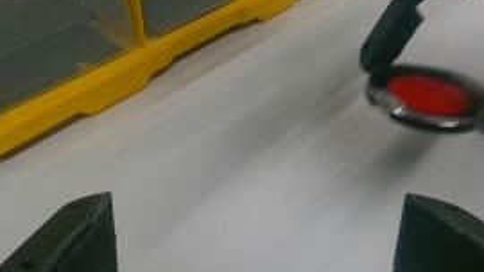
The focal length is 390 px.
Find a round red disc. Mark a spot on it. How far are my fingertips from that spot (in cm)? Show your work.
Where the fingertips would meet: at (255, 217), depth ≈ 11.4 cm
Round red disc: at (434, 97), depth ≈ 19.6 cm
Forward = object depth - fingertip depth = 19.6 - 11.4 = 8.2 cm
Right of the fingertips ≈ 9.8 cm
Down from the fingertips ≈ -5.5 cm
Distance = √(forward² + right² + down²) = √(8.2² + 9.8² + (-5.5)²) = 13.9 cm
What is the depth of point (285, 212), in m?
0.232
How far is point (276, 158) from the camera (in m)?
0.258
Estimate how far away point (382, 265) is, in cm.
21.0
